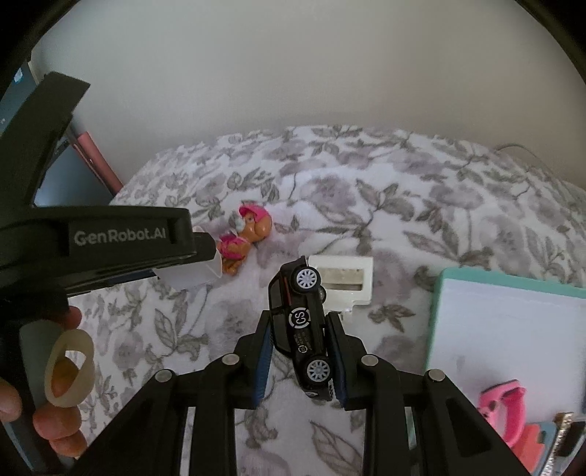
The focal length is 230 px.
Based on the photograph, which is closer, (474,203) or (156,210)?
(156,210)

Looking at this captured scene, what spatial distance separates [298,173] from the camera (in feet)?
0.973

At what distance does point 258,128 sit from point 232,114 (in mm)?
78

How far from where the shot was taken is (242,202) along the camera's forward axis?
29.6 cm

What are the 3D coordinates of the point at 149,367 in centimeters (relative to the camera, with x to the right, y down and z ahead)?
(-16.5, 12.2, 19.1)

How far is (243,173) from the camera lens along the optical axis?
0.344 m

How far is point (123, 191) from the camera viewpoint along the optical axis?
0.543m

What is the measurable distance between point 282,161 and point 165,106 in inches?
20.33

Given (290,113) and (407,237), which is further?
(290,113)

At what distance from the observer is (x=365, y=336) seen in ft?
0.533

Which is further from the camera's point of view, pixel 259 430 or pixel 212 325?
pixel 212 325

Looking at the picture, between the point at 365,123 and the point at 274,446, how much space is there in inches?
18.60

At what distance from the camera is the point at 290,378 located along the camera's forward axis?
0.159 metres

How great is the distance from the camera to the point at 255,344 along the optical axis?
3.47 inches

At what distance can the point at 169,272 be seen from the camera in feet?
0.481

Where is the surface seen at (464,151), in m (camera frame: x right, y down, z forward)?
(0.255, -0.162, 0.243)

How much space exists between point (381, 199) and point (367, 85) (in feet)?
0.781

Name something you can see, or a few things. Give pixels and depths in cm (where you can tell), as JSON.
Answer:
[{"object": "black toy car", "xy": [301, 322], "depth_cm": 10.0}, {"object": "teal-rimmed box", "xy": [445, 289]}, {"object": "pink toy", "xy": [505, 402]}]
